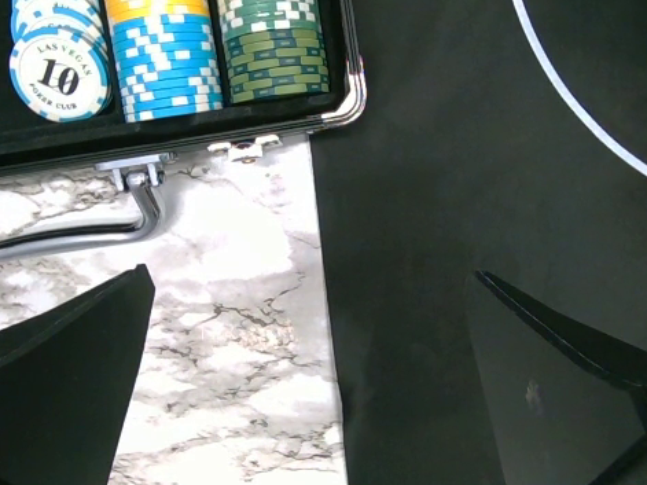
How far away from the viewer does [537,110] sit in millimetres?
241

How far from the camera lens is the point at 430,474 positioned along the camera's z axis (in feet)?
0.881

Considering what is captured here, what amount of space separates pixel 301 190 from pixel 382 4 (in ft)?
0.300

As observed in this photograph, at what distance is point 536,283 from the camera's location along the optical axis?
25.3cm

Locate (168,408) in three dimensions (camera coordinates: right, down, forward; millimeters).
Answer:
(-76, 81, 267)

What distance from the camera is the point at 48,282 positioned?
0.259 meters

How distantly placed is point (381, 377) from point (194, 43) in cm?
17.1

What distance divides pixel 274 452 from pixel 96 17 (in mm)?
215

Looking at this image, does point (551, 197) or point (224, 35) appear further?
point (551, 197)

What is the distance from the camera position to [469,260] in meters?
0.252

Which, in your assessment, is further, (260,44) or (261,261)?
(261,261)

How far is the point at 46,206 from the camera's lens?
0.254 meters

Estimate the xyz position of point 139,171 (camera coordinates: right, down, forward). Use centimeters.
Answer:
(-7.6, -2.9, 22.1)

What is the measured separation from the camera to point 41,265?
25.7 cm

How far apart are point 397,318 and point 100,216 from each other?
148 millimetres

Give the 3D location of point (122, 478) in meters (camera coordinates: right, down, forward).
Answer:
(-0.100, 0.117, 0.273)

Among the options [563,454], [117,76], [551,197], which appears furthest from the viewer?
[551,197]

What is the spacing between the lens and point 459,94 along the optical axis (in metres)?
0.241

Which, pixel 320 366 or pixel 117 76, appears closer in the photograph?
pixel 117 76

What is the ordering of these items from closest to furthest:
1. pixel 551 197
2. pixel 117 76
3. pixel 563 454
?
1. pixel 563 454
2. pixel 117 76
3. pixel 551 197

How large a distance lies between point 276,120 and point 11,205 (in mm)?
140

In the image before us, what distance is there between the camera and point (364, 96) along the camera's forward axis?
0.690ft

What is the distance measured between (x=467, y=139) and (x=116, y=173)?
0.506ft
